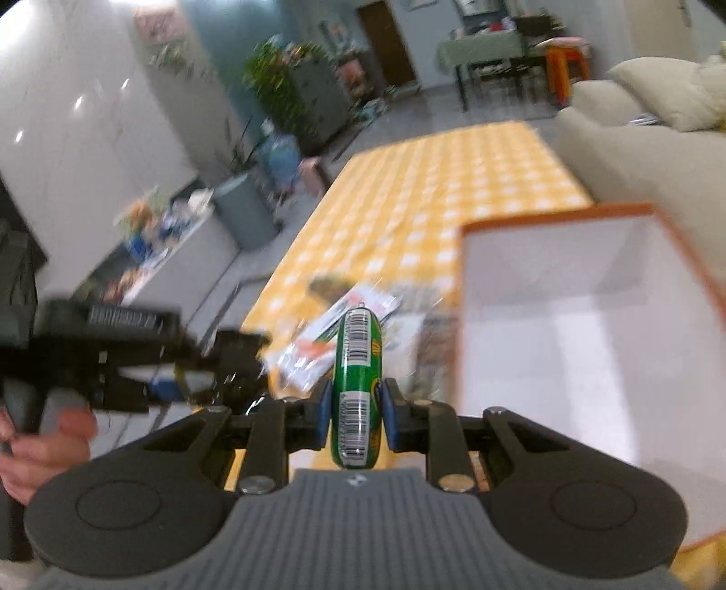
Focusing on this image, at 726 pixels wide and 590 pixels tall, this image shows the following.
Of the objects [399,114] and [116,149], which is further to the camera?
[399,114]

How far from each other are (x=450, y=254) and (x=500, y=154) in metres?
0.404

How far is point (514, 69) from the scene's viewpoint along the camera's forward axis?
101.12 inches

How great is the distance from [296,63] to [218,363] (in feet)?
11.505

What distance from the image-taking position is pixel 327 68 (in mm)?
3227

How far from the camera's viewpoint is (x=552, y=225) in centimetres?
28.3

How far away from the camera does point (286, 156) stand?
2542 millimetres

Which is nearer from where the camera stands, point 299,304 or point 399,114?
point 299,304

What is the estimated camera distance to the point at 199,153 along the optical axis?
77.02 inches

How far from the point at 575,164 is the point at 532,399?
3.033 ft

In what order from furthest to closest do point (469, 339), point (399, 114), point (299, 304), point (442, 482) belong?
point (399, 114) > point (299, 304) > point (469, 339) > point (442, 482)

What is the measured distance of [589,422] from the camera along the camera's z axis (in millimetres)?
228

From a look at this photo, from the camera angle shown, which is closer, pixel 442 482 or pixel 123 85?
pixel 442 482

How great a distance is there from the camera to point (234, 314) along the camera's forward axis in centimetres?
139.3

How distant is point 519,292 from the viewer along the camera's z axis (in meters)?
0.346

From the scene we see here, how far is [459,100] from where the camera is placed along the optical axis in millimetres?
3240

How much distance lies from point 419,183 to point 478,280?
1.388 feet

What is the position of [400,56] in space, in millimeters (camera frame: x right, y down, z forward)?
(618, -3779, 4147)

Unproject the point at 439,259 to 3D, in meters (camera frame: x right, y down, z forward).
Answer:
(0.113, -0.066, 0.474)

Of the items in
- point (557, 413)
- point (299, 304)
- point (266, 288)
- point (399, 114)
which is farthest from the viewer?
point (399, 114)

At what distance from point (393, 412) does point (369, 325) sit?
55 millimetres

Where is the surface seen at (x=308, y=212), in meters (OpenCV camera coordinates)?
(-0.304, -0.558, 1.973)

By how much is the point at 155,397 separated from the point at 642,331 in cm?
43.4
